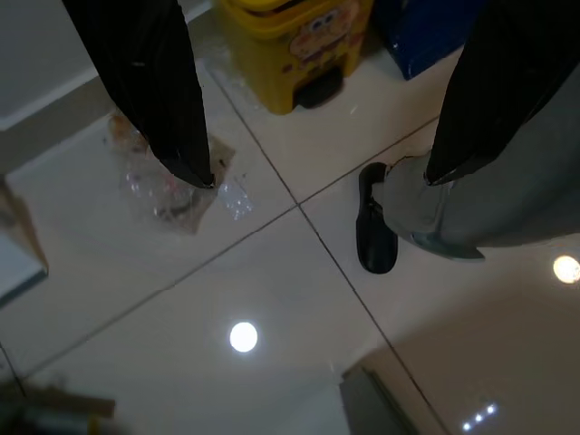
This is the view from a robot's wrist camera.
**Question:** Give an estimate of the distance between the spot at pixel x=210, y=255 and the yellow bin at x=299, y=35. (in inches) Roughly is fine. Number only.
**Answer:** 15

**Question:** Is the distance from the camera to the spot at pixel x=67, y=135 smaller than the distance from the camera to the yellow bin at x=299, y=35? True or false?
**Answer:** False.

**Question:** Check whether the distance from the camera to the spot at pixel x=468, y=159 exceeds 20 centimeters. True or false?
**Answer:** False.

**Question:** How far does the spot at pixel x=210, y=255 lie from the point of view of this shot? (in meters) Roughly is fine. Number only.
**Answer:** 0.65

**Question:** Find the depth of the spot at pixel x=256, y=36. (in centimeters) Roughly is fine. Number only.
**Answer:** 43

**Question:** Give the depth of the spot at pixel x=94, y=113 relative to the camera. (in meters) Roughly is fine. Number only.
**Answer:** 0.65

